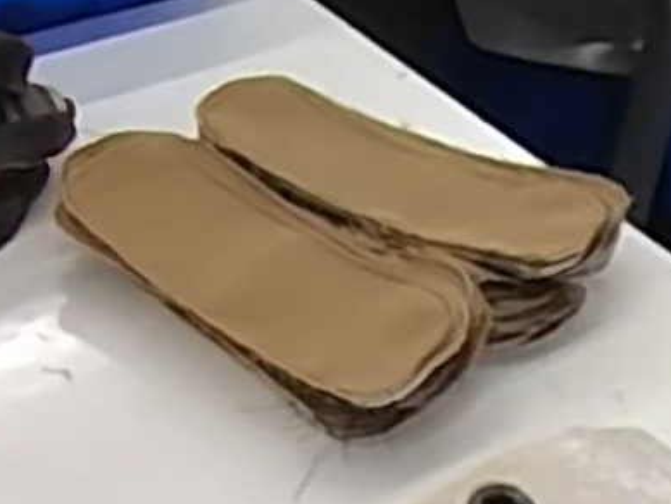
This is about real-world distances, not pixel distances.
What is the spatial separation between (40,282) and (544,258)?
0.222 m

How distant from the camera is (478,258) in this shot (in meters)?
0.549

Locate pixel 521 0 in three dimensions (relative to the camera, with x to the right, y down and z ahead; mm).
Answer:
(201, -276, 1427)

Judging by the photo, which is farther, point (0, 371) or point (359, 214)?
point (359, 214)

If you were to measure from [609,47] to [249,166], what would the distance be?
2.948ft

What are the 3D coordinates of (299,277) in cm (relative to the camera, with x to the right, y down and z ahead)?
(-1.6, 1.0, 54.2)

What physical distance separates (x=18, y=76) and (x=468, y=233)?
221mm

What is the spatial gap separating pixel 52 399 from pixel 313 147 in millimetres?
180

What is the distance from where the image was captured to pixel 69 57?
728 millimetres

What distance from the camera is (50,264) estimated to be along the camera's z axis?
0.581 meters

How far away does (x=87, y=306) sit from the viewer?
1.839ft

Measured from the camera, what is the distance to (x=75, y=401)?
1.701 feet

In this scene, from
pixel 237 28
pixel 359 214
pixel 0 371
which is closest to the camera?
pixel 0 371

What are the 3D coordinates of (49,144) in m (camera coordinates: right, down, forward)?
(-0.137, -0.051, 0.596)

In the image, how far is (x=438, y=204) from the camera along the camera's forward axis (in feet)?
1.941

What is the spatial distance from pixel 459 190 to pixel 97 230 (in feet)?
0.554

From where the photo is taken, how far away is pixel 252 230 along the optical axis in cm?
56.3

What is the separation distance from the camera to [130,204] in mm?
565

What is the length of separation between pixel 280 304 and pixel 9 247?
145 millimetres

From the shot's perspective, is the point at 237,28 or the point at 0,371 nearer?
the point at 0,371

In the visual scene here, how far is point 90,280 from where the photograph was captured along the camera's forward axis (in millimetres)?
573

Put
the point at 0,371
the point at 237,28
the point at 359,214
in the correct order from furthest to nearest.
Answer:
the point at 237,28, the point at 359,214, the point at 0,371

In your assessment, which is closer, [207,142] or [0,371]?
[0,371]
